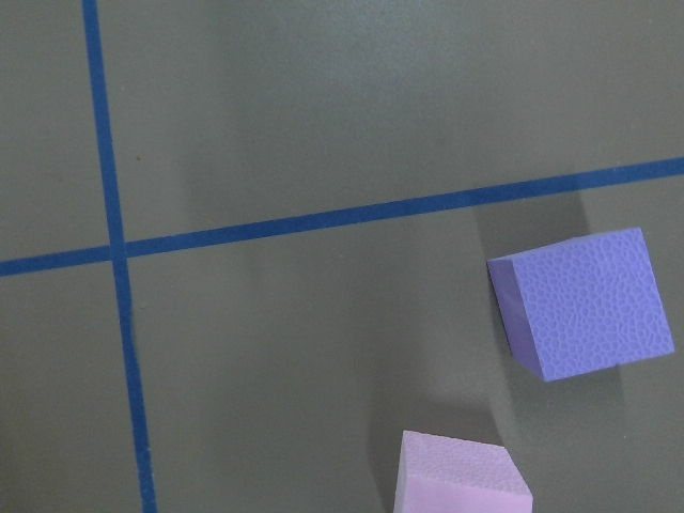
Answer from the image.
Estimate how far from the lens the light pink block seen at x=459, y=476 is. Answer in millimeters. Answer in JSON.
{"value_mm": 242}
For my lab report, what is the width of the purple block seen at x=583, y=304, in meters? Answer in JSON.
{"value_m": 0.077}
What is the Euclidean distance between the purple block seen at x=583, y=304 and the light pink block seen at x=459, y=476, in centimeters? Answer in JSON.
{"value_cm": 10.3}
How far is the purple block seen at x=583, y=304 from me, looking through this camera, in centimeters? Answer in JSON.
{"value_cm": 22.9}
